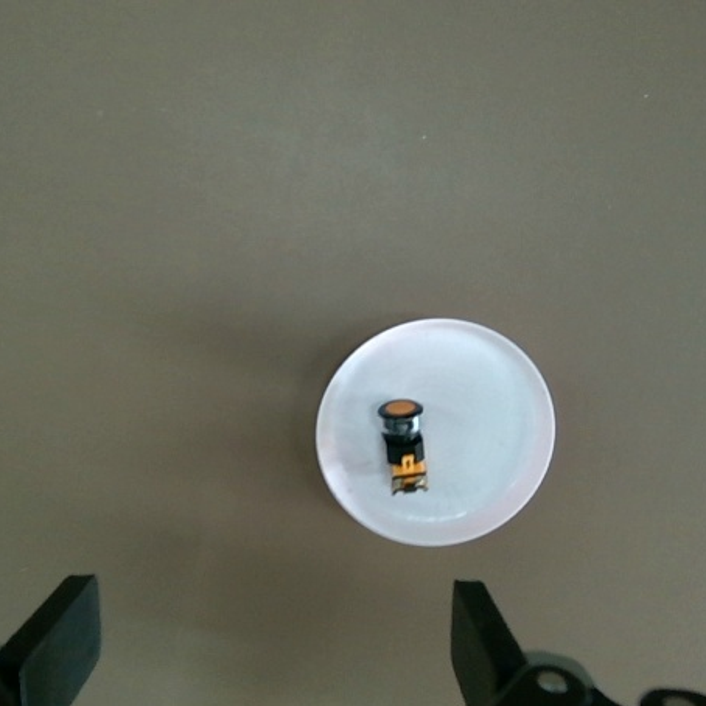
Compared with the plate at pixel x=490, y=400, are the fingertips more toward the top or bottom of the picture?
bottom
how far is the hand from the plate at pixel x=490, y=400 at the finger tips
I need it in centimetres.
34.9 centimetres
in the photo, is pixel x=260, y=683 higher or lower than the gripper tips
lower
